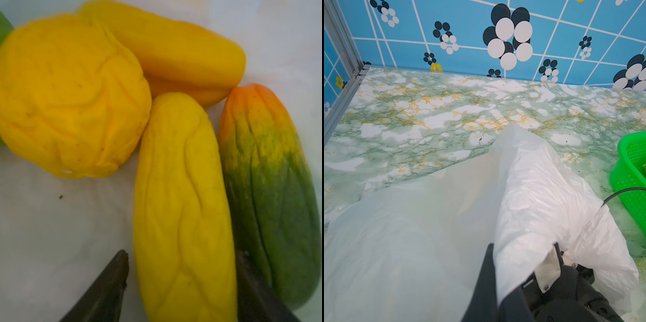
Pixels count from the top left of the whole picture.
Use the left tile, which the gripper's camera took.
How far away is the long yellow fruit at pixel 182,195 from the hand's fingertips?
About 4.0 cm
